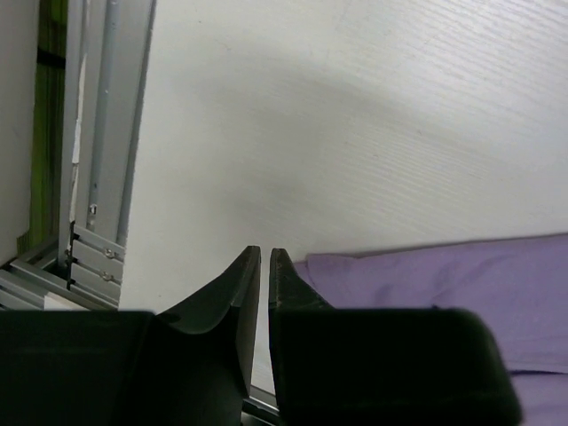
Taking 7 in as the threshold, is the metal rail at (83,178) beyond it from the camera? yes
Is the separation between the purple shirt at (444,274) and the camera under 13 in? yes
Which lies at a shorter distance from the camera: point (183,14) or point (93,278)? point (183,14)
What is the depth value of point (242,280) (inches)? 4.3 in
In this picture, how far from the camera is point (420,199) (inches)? 8.1 in
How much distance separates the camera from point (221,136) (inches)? 8.5 in
